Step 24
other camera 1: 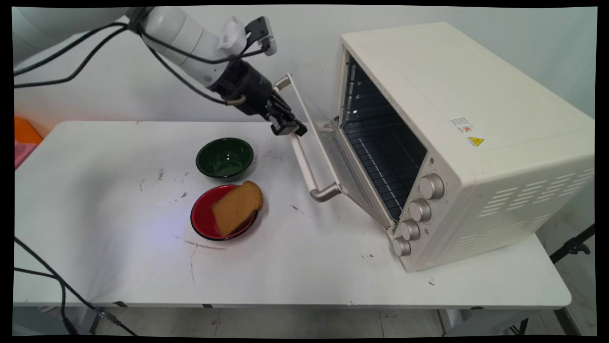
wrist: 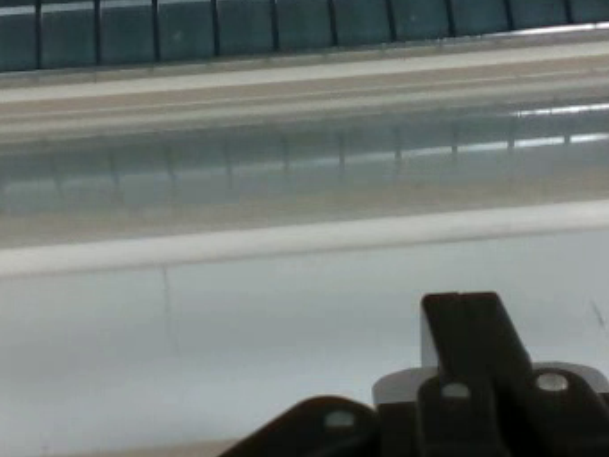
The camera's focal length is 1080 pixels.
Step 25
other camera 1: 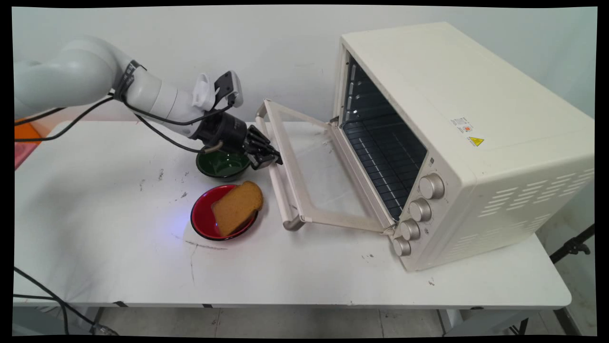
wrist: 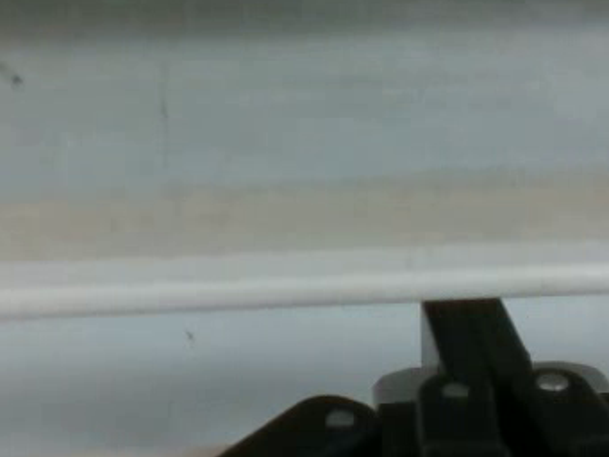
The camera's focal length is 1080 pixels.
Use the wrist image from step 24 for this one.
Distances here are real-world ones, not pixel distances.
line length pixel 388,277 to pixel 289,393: 6.4 cm
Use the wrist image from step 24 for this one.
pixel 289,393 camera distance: 43.0 cm
